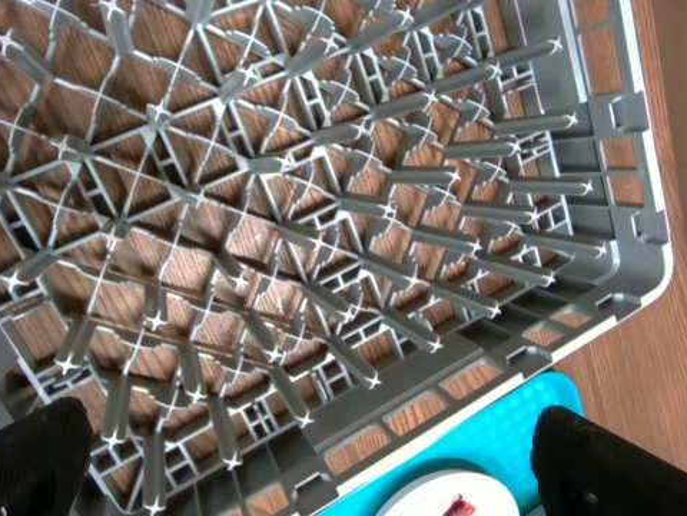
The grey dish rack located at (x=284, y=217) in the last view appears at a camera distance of 35.8 cm.
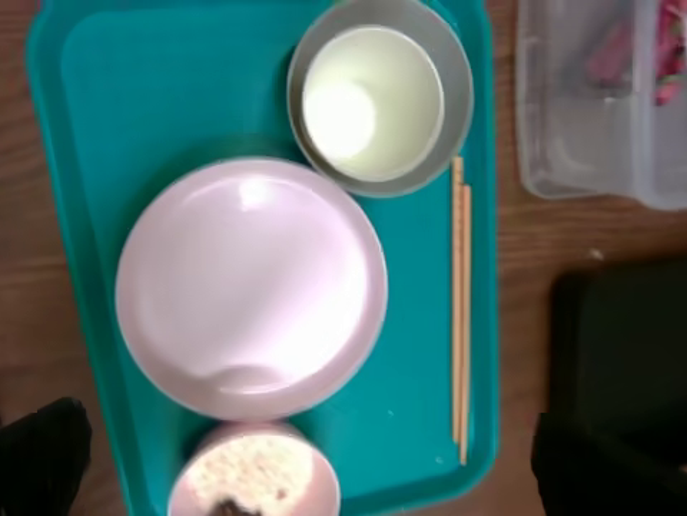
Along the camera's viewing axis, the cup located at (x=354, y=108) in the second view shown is 32.3 cm out.
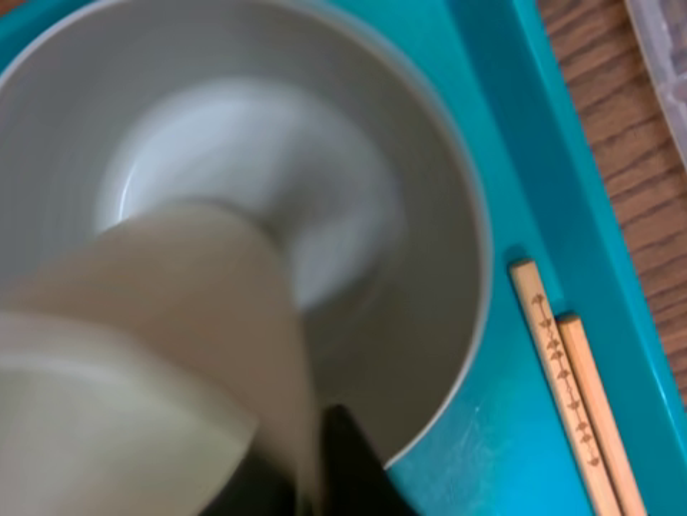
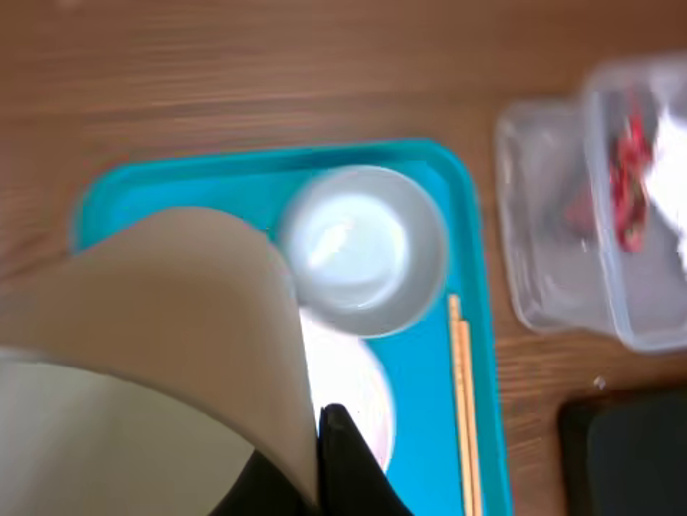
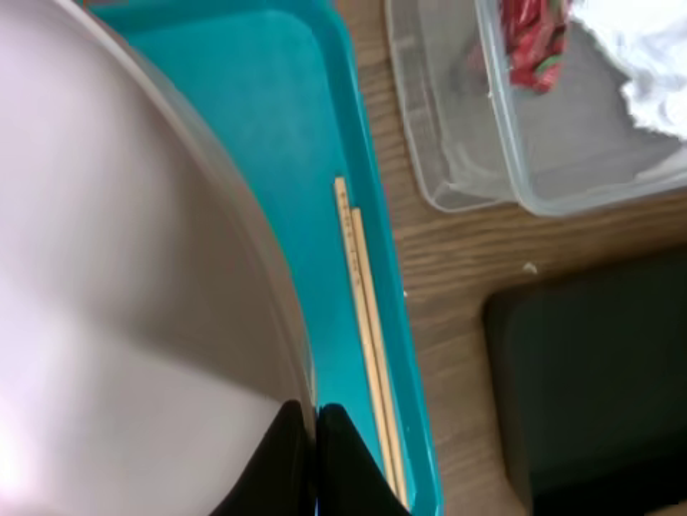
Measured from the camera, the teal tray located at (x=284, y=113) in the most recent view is 29.9 cm away.
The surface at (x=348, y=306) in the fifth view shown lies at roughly 32.4 cm from the camera.
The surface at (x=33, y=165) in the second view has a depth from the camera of 28.7 cm.
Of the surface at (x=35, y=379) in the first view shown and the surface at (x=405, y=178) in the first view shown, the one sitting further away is the surface at (x=405, y=178) in the first view shown.
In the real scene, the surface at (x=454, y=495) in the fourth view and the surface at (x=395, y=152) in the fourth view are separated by 28.4 cm, point to point.
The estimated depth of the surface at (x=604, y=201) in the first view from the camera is 41.5 cm.
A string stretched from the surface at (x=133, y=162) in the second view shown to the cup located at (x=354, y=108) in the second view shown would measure 15.3 cm.
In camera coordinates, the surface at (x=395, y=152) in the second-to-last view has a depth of 37.4 cm.
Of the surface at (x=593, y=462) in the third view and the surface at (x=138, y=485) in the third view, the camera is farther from the surface at (x=593, y=462) in the third view.
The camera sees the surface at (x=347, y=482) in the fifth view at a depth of 6.2 cm.
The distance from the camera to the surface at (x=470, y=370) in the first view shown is 37.9 cm.
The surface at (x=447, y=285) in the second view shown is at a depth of 37.4 cm.
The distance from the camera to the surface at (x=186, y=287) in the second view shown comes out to 31.4 cm.
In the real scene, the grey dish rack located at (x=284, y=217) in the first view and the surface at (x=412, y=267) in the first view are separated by 11.5 cm, point to point.
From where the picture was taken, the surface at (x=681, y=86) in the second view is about 39.1 cm away.
